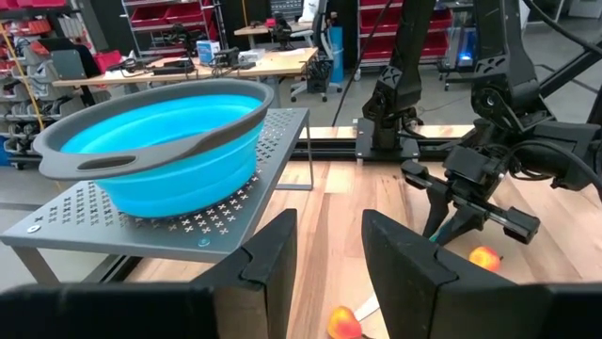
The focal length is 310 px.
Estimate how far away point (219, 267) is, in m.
0.07
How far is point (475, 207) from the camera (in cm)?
39.0
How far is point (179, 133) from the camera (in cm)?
36.0
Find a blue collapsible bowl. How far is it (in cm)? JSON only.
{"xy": [149, 160], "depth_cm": 18.4}
